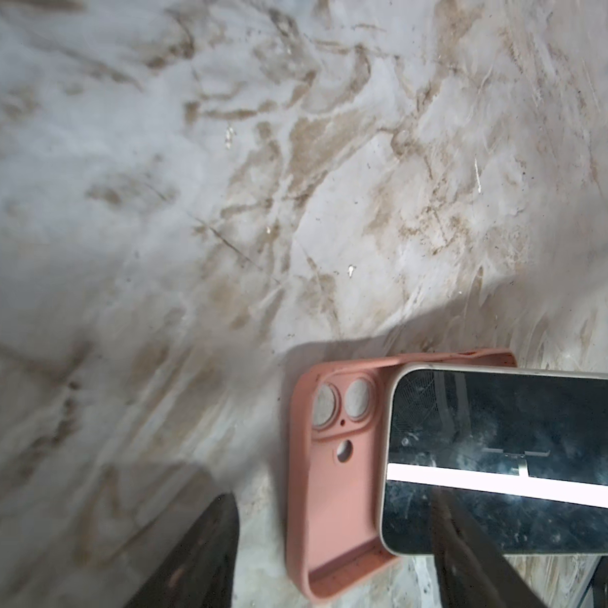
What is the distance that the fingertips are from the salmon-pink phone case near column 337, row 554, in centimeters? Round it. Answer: Distance is 4 cm.
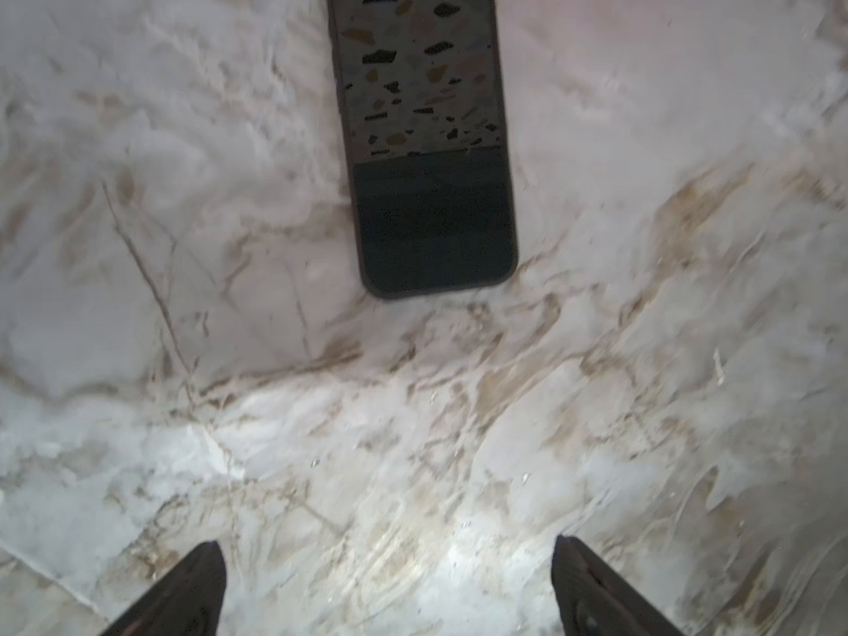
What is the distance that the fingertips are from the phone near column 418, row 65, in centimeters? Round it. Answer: Distance is 19 cm.
